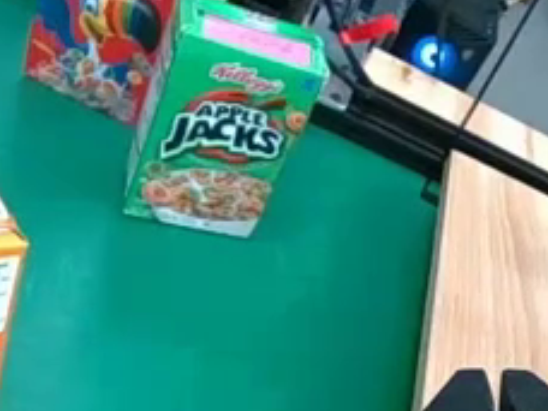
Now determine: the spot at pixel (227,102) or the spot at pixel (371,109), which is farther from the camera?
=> spot at pixel (371,109)
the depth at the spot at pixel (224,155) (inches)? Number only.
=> 17.1
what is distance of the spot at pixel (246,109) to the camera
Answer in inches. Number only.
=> 16.3
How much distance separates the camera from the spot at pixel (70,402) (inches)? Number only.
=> 14.0
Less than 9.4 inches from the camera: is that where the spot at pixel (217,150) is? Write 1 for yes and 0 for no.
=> 0
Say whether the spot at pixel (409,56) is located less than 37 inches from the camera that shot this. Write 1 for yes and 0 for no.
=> 0
